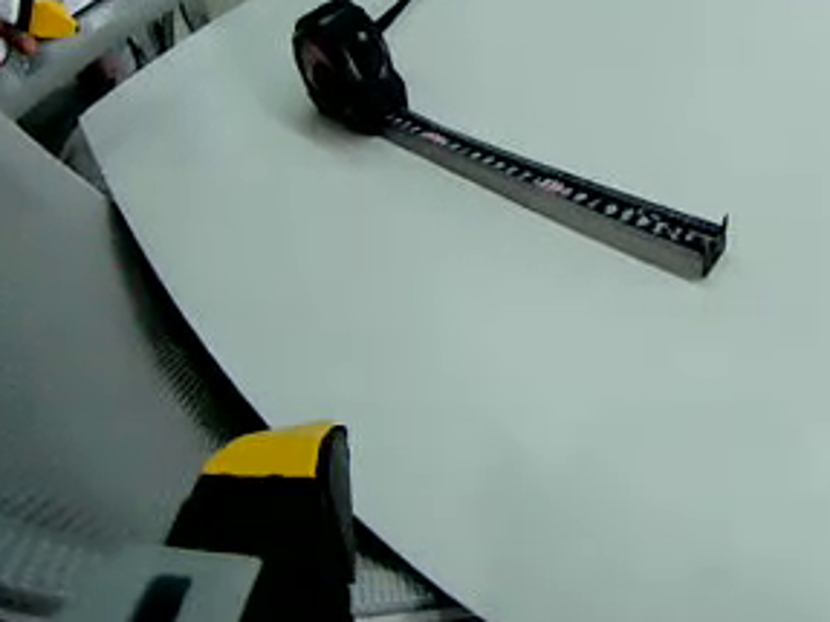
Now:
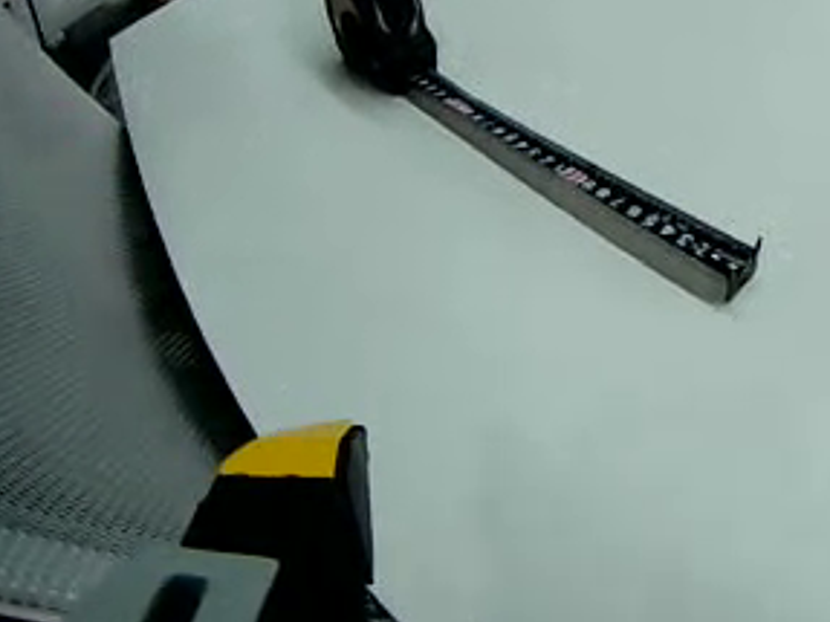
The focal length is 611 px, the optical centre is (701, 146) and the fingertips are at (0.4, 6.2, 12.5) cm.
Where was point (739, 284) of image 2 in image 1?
[713, 259]
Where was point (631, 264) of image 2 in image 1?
[611, 255]
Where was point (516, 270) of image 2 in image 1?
[509, 275]
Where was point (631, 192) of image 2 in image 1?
[605, 192]
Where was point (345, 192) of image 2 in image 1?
[339, 228]
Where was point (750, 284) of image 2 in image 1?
[723, 259]
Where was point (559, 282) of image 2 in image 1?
[550, 280]
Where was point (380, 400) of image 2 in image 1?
[386, 415]
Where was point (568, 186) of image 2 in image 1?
[546, 195]
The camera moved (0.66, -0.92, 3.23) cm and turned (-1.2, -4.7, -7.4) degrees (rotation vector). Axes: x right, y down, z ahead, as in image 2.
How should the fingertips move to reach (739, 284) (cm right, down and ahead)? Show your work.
Match in image 1: (713, 259)
Lens distortion: small
Corrected for the turn = (713, 259) rotated by (1.2, 4.7, 7.4) degrees = (749, 250)
Shift in y = 250 - 284 = -34 px
Pixels from centre = 250 - 146 = 104 px
Depth = (focal length * move down - pixels from centre * move ahead) / shift = (611 * (-0.92) - 104 * 3.23) / (-34) = (-562.12 - 335.92) / (-34) = -898.04 / (-34) = 26.4 cm
Right of the camera = (x - centre x) * depth / focal length = (739 - 701) * 26.4 / 611 = 1.6 cm
Down from the camera = (y - centre y) * depth / focal length = (284 - 146) * 26.4 / 611 = 6.0 cm
Offset = (right, down, depth) - fingertips = (1.6, 6.0, 26.4) - (0.4, 6.2, 12.5) = (1.2, -0.2, 13.9) cm
Between the fingers? no
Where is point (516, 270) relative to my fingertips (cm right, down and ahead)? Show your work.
Match in image 1: (509, 275)
Lens distortion: small
Corrected for the turn = (509, 275) rotated by (1.2, 4.7, 7.4) degrees = (550, 237)
Shift in x = 550 - 516 = 34 px
Pixels from centre = 550 - 701 = -151 px
Depth = (focal length * move right - pixels from centre * move ahead) / shift = (611 * 0.66 - (-151) * 3.23) / 34 = (403.26 - (-487.73)) / 34 = 890.99 / 34 = 26.2 cm
Right of the camera: about -8.3 cm
Down from the camera: about 5.6 cm
Offset = (right, down, depth) - fingertips = (-8.3, 5.6, 26.2) - (0.4, 6.2, 12.5) = (-8.7, -0.6, 13.7) cm
Between the fingers? no
